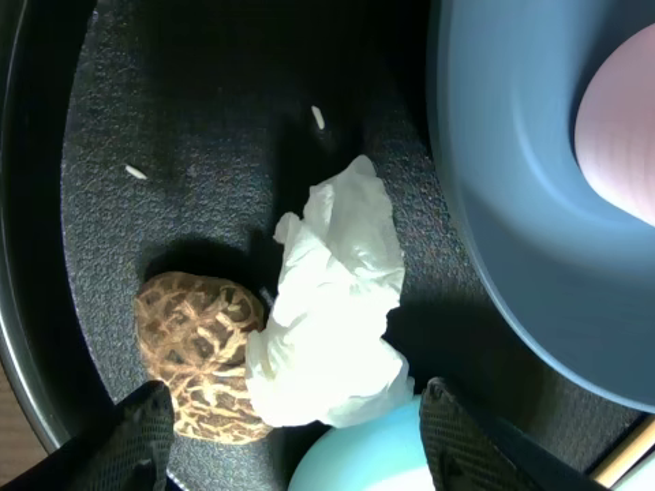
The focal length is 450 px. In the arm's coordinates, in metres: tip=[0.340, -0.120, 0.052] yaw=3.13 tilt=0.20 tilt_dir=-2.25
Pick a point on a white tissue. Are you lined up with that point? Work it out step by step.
White tissue: pixel (326, 373)
Spot straight below the gripper: (284, 355)
Error right in the picture ≈ 0.012 m
Error up in the picture ≈ -0.006 m
Picture right, in the arm's axes = (cos(yaw), sin(yaw)) = (cos(3.13), sin(3.13)) = (-1.000, 0.012)
Picture up, in the arm's axes = (-sin(yaw), cos(yaw)) = (-0.012, -1.000)
Move = error right × picture right + error up × picture up = 0.012 × (-1.000, 0.012) + (-0.006) × (-0.012, -1.000) = (-0.012, 0.006) m
Goal = tip + move = (0.340, -0.120) + (-0.012, 0.006) = (0.328, -0.114) m
Distance to move = √((-0.012)² + 0.006²) = 0.013 m
Lined up (within 0.02 m)? 0.013 < 0.02, so yes
